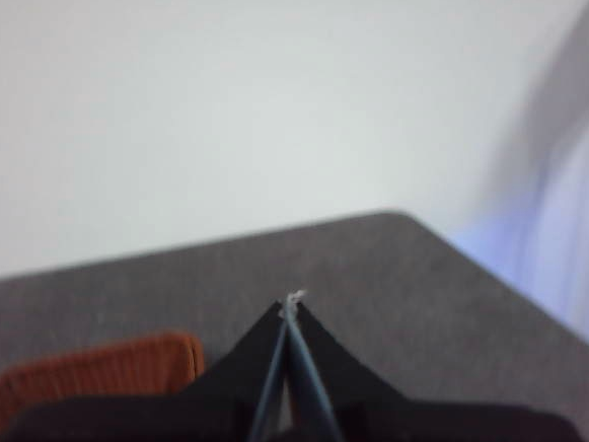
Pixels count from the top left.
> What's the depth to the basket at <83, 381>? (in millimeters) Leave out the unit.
448
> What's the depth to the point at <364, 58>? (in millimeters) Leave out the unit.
732
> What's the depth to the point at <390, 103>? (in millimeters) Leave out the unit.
770
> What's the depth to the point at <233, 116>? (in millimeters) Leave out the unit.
721
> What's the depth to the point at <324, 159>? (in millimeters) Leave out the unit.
785
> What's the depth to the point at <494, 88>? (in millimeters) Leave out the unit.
801
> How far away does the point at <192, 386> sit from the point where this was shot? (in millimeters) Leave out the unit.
84
